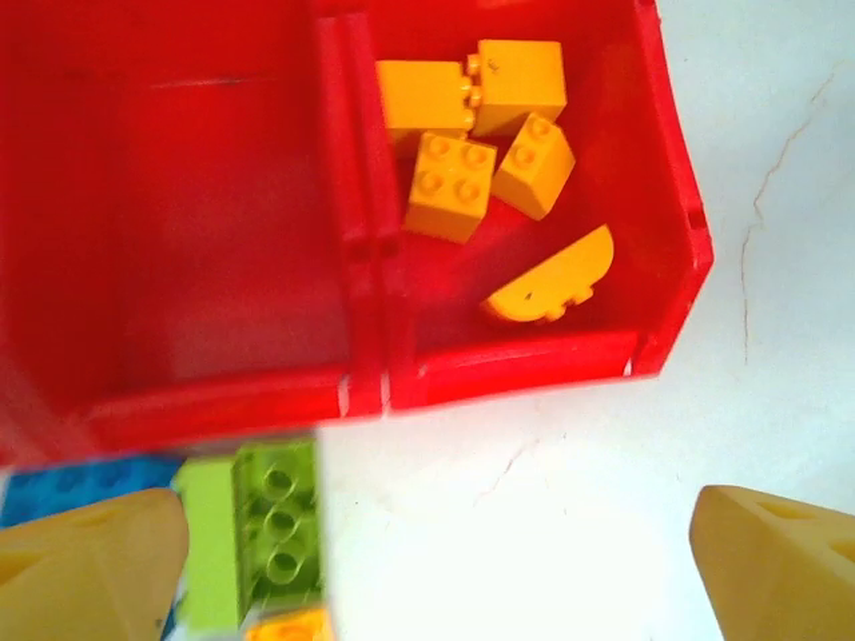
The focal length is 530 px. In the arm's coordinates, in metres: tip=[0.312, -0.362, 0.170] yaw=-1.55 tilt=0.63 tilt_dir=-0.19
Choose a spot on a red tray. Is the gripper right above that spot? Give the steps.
Red tray: pixel (215, 279)
Going straight down, the gripper lands at: (387, 451)
Offset right in the image: about -0.079 m
Offset up in the image: about 0.079 m
Image right, in the arm's axes = (cos(yaw), sin(yaw)) = (cos(-1.55), sin(-1.55)) = (0.021, -1.000)
Image up, in the arm's axes = (-sin(yaw), cos(yaw)) = (1.000, 0.021)
Move = offset right * image right + offset up * image up = -0.079 * (0.021, -1.000) + 0.079 * (1.000, 0.021) = (0.077, 0.081) m
Target = tip + move = (0.312, -0.362) + (0.077, 0.081) = (0.389, -0.281) m
Length of the move = sqrt(0.077^2 + 0.081^2) = 0.112 m
Lined up (within 0.02 m)? 0.112 >= 0.02, so no
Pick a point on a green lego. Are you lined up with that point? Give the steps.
Green lego: pixel (281, 568)
Going straight down, the gripper lands at: (387, 451)
Offset right in the image: about -0.044 m
Offset up in the image: about -0.043 m
Image right, in the arm's axes = (cos(yaw), sin(yaw)) = (cos(-1.55), sin(-1.55)) = (0.021, -1.000)
Image up, in the arm's axes = (-sin(yaw), cos(yaw)) = (1.000, 0.021)
Move = offset right * image right + offset up * image up = -0.044 * (0.021, -1.000) + (-0.043) * (1.000, 0.021) = (-0.044, 0.043) m
Target = tip + move = (0.312, -0.362) + (-0.044, 0.043) = (0.268, -0.319) m
Length of the move = sqrt((-0.044)^2 + 0.043^2) = 0.062 m
Lined up (within 0.02 m)? 0.062 >= 0.02, so no
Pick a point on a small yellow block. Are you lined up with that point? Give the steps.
Small yellow block: pixel (449, 194)
Going straight down, the gripper lands at: (387, 451)
Offset right in the image: about 0.022 m
Offset up in the image: about 0.107 m
Image right, in the arm's axes = (cos(yaw), sin(yaw)) = (cos(-1.55), sin(-1.55)) = (0.021, -1.000)
Image up, in the arm's axes = (-sin(yaw), cos(yaw)) = (1.000, 0.021)
Move = offset right * image right + offset up * image up = 0.022 * (0.021, -1.000) + 0.107 * (1.000, 0.021) = (0.107, -0.020) m
Target = tip + move = (0.312, -0.362) + (0.107, -0.020) = (0.419, -0.382) m
Length of the move = sqrt(0.107^2 + (-0.020)^2) = 0.109 m
Lined up (within 0.02 m)? 0.109 >= 0.02, so no
